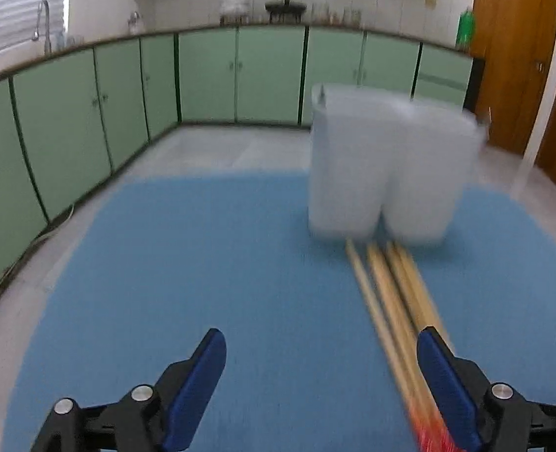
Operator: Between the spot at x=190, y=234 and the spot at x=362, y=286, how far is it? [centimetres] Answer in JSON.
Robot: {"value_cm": 16.7}
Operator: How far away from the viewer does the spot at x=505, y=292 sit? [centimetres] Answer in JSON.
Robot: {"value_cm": 21.5}
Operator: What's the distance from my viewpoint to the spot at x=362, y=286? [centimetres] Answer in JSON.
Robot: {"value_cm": 22.7}
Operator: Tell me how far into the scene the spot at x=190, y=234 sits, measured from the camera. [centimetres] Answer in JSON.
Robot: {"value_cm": 28.4}
